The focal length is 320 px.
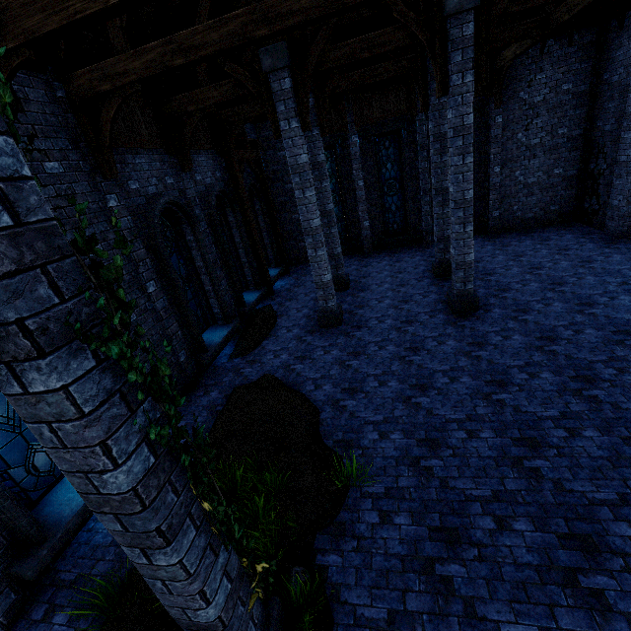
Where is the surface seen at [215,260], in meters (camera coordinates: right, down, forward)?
(-3.25, -1.78, 10.24)

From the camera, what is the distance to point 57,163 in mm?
5621

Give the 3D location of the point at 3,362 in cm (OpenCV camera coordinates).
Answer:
(-157, 24, 159)

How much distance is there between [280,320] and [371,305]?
3267 millimetres

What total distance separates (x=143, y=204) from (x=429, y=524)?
8513 mm

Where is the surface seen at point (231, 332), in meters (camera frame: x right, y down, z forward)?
(-2.70, 0.55, 10.10)

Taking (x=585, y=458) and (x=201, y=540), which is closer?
(x=201, y=540)

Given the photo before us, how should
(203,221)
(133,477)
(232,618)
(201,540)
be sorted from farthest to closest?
(203,221) > (232,618) > (201,540) > (133,477)

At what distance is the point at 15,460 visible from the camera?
488cm

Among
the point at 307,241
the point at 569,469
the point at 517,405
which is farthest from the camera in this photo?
the point at 307,241

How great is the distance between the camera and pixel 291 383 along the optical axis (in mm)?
7852

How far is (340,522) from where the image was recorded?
457 centimetres

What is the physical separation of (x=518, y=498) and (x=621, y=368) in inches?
152

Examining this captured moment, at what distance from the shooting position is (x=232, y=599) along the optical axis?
109 inches

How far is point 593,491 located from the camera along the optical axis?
4.25 metres

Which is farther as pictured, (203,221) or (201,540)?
(203,221)

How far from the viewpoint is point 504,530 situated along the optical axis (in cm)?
405

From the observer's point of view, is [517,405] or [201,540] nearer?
[201,540]

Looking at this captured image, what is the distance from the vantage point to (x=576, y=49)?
11992 millimetres

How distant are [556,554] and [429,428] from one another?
90.2 inches

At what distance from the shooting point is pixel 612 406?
17.6 ft

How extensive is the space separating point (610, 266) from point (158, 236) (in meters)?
13.2

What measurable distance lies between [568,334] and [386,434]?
510 cm
